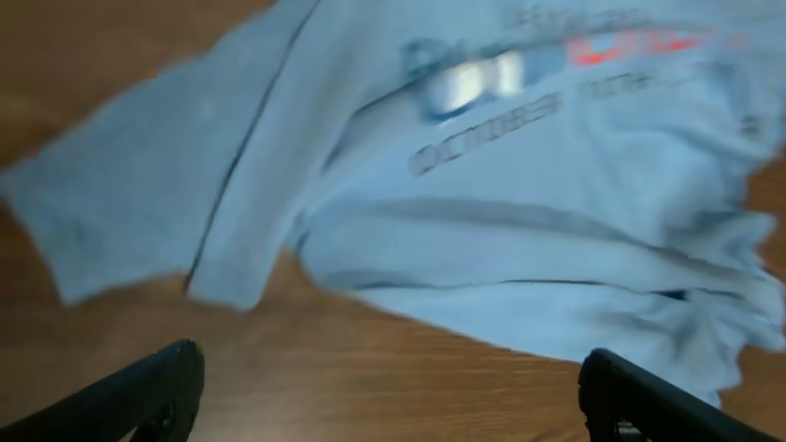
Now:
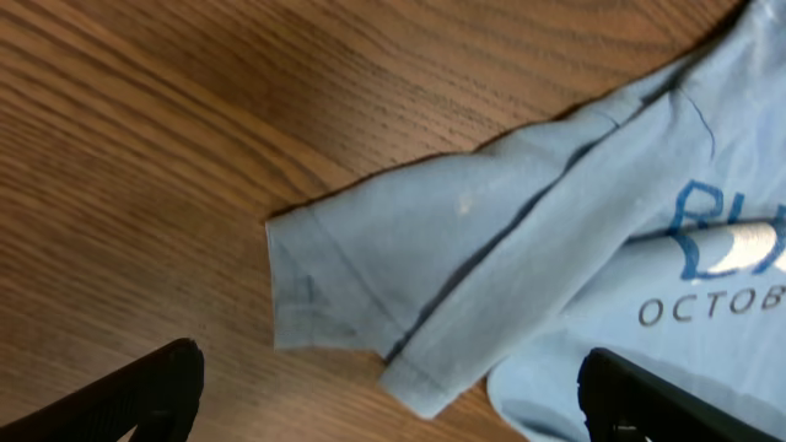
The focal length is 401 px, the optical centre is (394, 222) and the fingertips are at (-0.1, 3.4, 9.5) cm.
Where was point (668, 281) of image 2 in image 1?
[419, 129]
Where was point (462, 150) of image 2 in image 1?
[186, 58]
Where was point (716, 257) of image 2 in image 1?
[444, 98]
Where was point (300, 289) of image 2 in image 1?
[67, 233]
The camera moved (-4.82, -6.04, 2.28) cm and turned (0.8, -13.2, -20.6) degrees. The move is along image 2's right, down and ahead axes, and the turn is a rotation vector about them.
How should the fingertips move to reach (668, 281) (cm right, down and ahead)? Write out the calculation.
Same point in image 1: (419, 129)
Lens distortion: small
With the camera's turn undone = (419, 129) rotated by (-0.8, 13.2, 20.6) degrees = (545, 163)
Shift in x = 545 - 668 = -123 px
Pixels from centre = 545 - 394 = 151 px
Depth = (focal length * move right - pixels from centre * move ahead) / shift = (401 * (-4.82) - 151 * 2.28) / (-123) = (-1932.82 - 344.28) / (-123) = -2277.1 / (-123) = 18.5 cm
Right of the camera: about 12.8 cm
Down from the camera: about 2.8 cm
From the fingertips = (right, down, depth) - fingertips = (12.8, 2.8, 18.5) - (-0.1, 3.4, 9.5) = (12.9, -0.6, 9.0) cm
Would closing now pinch that exact spot? no
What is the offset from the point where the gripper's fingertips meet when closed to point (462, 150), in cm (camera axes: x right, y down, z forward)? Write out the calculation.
Same point in image 1: (186, 58)
Lens distortion: small
With the camera's turn undone = (186, 58) rotated by (-0.8, 13.2, 20.6) degrees = (354, 33)
Shift in y = 33 - 150 = -117 px
Pixels from centre = 33 - 222 = -189 px
Depth = (focal length * move down - pixels from centre * move ahead) / shift = (401 * (-6.04) - (-189) * 2.28) / (-117) = (-2422.04 - (-430.92)) / (-117) = -1991.12 / (-117) = 17.0 cm
Right of the camera = (x - centre x) * depth / focal length = (462 - 394) * 17.0 / 401 = 2.9 cm
Down from the camera = (y - centre y) * depth / focal length = (150 - 222) * 17.0 / 401 = -3.1 cm
From the fingertips = (right, down, depth) - fingertips = (2.9, -3.1, 17.0) - (-0.1, 3.4, 9.5) = (3.0, -6.5, 7.5) cm
Would closing now pinch that exact spot? no
